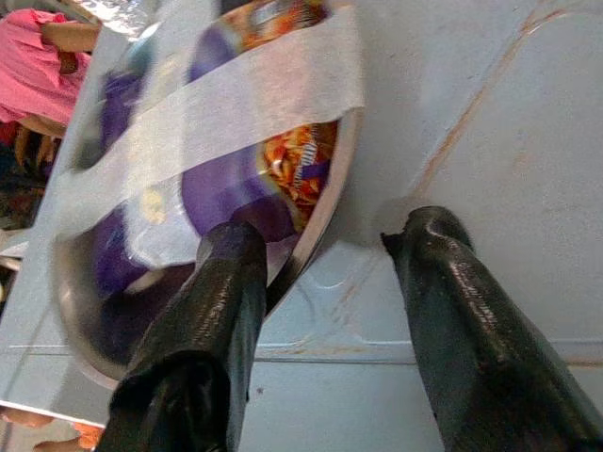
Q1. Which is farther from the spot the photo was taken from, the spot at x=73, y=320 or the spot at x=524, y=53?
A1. the spot at x=73, y=320

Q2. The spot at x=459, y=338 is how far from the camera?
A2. approximately 6.8 cm

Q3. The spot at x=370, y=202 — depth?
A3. approximately 11.5 cm

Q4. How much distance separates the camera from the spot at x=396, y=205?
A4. approximately 11.0 cm

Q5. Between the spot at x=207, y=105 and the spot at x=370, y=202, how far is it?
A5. approximately 6.1 cm

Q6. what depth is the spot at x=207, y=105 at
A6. approximately 12.3 cm

